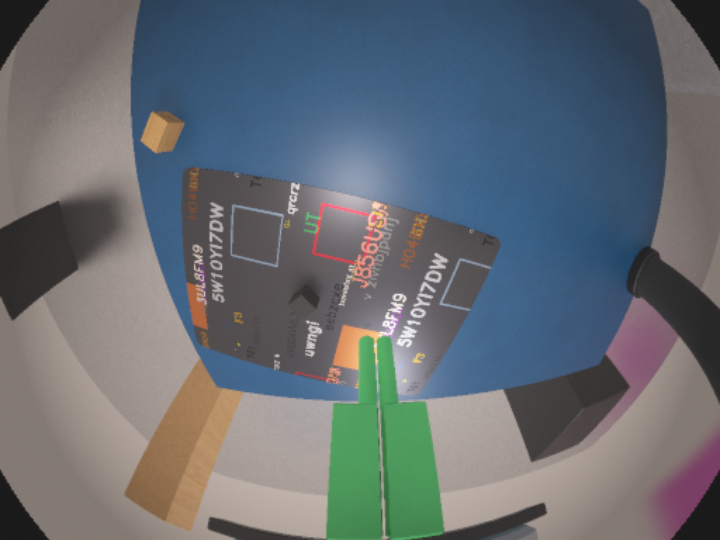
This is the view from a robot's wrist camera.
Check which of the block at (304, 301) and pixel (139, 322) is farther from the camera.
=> pixel (139, 322)
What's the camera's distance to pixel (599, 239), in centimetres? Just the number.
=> 23.4
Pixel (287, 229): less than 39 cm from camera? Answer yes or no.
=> Yes
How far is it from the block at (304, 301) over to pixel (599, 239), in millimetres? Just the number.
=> 386
